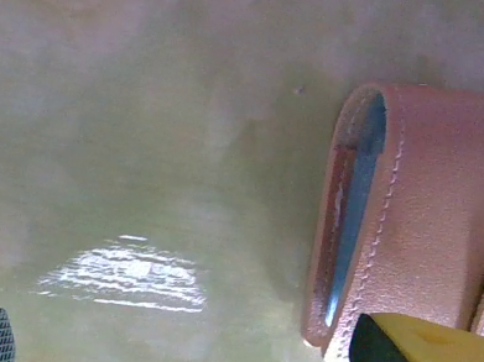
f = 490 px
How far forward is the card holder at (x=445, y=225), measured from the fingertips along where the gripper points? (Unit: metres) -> Roughly 0.028 metres ahead of the tips.
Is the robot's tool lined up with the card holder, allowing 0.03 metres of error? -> nope
